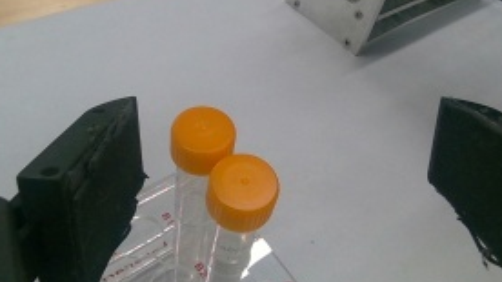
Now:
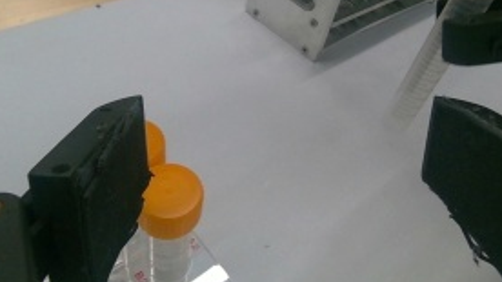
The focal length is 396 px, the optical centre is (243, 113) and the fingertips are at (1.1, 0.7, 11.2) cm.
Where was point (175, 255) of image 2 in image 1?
[240, 248]
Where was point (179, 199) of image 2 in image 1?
[254, 190]
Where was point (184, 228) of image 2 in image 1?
[258, 221]
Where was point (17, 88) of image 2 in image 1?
[62, 73]
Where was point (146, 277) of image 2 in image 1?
[205, 268]
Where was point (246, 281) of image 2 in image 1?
[295, 276]
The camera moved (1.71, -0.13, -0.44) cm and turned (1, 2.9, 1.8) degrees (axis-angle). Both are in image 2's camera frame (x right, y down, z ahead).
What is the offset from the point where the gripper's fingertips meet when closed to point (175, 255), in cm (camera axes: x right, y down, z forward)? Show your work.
Same point in image 1: (240, 248)
Lens distortion: small
With the camera's turn undone = (240, 248) rotated by (-1, -2.9, -1.8) degrees = (224, 256)
Parallax in x = 224 - 175 = 49 px
Pixels from centre = 224 - 243 = -19 px
Depth = (focal length · move right - pixels from centre · move ahead) / parallax = (396 · 1.71 - (-19) · (-0.44)) / 49 = (677.16 - 8.36) / 49 = 668.8 / 49 = 13.6 cm
Right of the camera = (x - centre x) · depth / focal length = (175 - 243) · 13.6 / 396 = -2.3 cm
Down from the camera = (y - centre y) · depth / focal length = (255 - 113) · 13.6 / 396 = 4.9 cm
From the fingertips = (right, down, depth) - fingertips = (-2.3, 4.9, 13.6) - (1.1, 0.7, 11.2) = (-3.4, 4.2, 2.4) cm
If I closed now, would that point be between the fingertips? no
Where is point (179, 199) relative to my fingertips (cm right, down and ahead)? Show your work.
Same point in image 1: (254, 190)
Lens distortion: small
With the camera's turn undone = (254, 190) rotated by (-1, -2.9, -1.8) degrees = (236, 197)
Parallax in x = 236 - 179 = 57 px
Pixels from centre = 236 - 243 = -7 px
Depth = (focal length · move right - pixels from centre · move ahead) / parallax = (396 · 1.71 - (-7) · (-0.44)) / 57 = (677.16 - 3.08) / 57 = 674.08 / 57 = 11.8 cm
Right of the camera = (x - centre x) · depth / focal length = (179 - 243) · 11.8 / 396 = -1.9 cm
Down from the camera = (y - centre y) · depth / focal length = (199 - 113) · 11.8 / 396 = 2.6 cm
From the fingertips = (right, down, depth) - fingertips = (-1.9, 2.6, 11.8) - (1.1, 0.7, 11.2) = (-3.0, 1.9, 0.6) cm
If I closed now, would that point be between the fingertips? no
